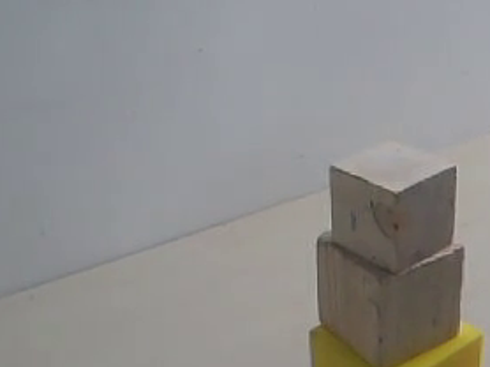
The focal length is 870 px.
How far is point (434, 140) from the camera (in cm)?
93.5
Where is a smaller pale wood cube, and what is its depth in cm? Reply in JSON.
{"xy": [393, 194], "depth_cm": 35.1}
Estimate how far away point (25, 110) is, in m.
0.65
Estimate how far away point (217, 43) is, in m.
0.73
